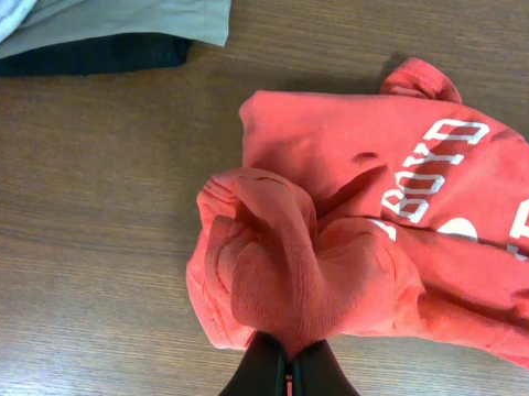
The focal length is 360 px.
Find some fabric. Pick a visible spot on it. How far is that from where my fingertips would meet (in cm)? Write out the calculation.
Where the fingertips would meet: pixel (289, 325), depth: about 9.5 cm
Fabric: pixel (396, 224), depth: about 27.9 cm
Ahead = object depth - fingertip depth = 27.9 - 9.5 = 18.4 cm
Right of the fingertips: about 8.1 cm
Down from the fingertips: about -1.4 cm
Total distance = sqrt(ahead^2 + right^2 + down^2) = sqrt(18.4^2 + 8.1^2 + (-1.4)^2) = 20.2 cm
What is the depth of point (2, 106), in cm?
28.1
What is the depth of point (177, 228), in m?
0.28
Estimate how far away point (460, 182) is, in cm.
27.9
